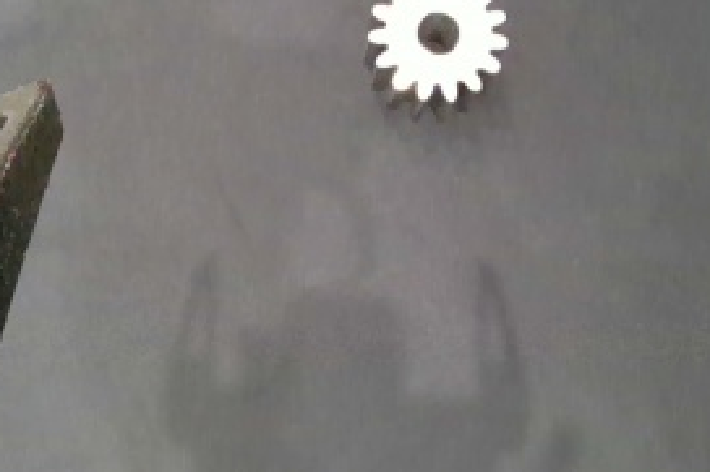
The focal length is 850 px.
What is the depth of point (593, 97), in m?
0.336
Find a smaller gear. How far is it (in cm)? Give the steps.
Pixel: (434, 43)
Edge pixels: (371, 43), (507, 43)
Size in the image = 507 − 371 = 136 px
Real size ≈ 4.9 cm
Depth = focal length × real size / size in the image = 850 × 4.9 / 136 = 30.6 cm
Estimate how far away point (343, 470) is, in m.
0.313
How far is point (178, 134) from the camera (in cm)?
33.2
